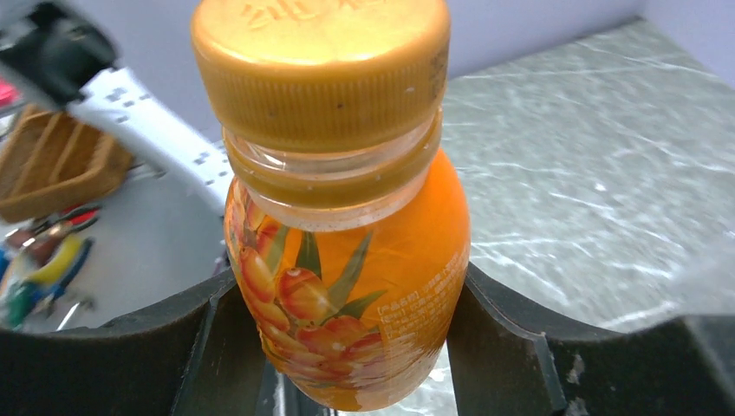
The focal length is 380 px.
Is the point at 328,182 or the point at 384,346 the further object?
the point at 384,346

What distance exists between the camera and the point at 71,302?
62.4 centimetres

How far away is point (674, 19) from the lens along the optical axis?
0.67 metres

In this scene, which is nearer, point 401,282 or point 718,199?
point 401,282

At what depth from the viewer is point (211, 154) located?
1.491ft

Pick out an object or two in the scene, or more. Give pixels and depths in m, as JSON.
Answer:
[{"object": "bottle", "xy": [347, 277], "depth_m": 0.073}]

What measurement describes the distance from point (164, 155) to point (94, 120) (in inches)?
2.85

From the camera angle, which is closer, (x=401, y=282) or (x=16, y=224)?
(x=401, y=282)

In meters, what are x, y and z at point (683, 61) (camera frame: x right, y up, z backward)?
(0.534, 0.250, -0.642)

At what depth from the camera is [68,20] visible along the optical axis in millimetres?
373

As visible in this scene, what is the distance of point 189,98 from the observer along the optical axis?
68.7 centimetres

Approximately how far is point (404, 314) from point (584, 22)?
0.86m

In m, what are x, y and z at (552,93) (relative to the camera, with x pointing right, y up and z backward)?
(0.317, 0.201, -0.666)

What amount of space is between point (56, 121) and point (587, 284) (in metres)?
1.10

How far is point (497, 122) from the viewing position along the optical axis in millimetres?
655

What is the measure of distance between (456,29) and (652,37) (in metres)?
0.36

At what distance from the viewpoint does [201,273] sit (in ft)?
1.99

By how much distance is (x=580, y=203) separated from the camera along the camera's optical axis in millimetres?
539
